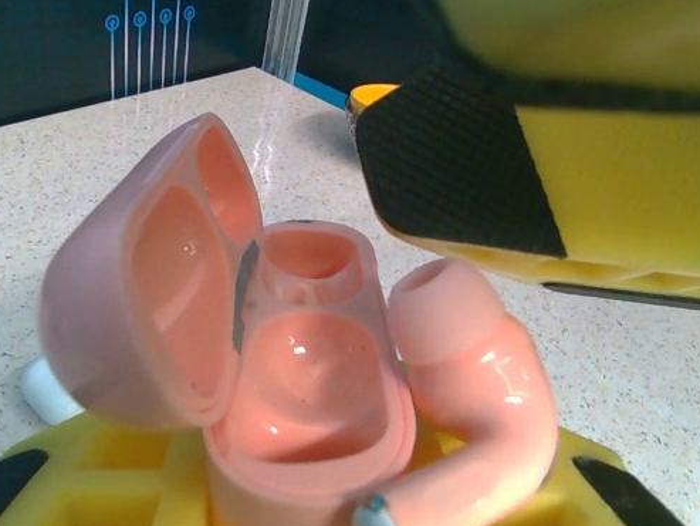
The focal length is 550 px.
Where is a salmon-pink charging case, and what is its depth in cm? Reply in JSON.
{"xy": [188, 316], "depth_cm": 6.2}
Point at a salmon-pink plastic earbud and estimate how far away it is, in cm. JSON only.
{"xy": [477, 380], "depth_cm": 5.9}
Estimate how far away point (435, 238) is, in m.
0.062
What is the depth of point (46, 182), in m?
0.481
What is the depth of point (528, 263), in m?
0.066
